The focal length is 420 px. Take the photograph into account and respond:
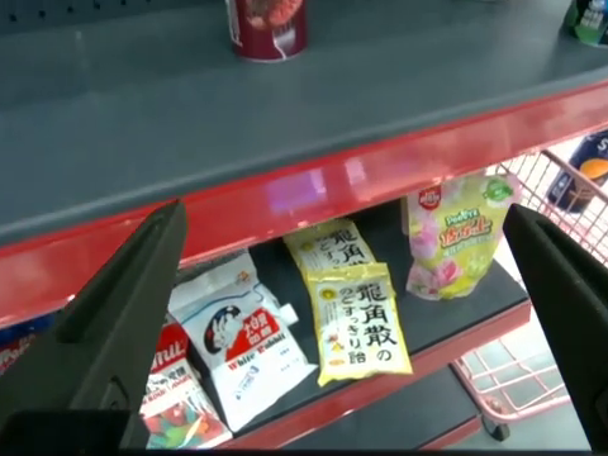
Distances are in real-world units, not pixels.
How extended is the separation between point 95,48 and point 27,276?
0.825 ft

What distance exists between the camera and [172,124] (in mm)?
288

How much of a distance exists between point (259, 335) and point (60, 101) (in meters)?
0.383

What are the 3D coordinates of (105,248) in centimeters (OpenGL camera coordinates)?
(-10.9, -1.2, -23.2)

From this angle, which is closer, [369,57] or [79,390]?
[79,390]

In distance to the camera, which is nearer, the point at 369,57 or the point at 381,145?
the point at 381,145

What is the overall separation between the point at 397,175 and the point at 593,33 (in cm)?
25.2

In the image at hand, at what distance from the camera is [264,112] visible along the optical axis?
0.964ft

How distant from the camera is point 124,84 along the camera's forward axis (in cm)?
33.3

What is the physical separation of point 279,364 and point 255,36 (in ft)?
1.362

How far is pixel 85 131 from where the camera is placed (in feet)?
0.945

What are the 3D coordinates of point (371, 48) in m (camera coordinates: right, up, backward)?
(0.060, 0.157, -0.366)

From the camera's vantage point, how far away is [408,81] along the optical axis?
31.9 centimetres

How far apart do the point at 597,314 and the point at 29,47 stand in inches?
18.67

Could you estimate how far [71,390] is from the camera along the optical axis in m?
0.069

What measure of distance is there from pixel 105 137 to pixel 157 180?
0.222 ft

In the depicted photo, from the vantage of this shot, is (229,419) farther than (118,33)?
Yes

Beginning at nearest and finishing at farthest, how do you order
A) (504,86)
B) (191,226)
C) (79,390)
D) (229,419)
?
(79,390) < (191,226) < (504,86) < (229,419)

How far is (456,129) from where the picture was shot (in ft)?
0.936

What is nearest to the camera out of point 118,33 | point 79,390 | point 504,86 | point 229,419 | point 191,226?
point 79,390

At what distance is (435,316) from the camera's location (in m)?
0.651

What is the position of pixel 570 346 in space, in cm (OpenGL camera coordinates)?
(6.2, -2.8, -9.4)

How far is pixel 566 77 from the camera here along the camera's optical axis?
318mm
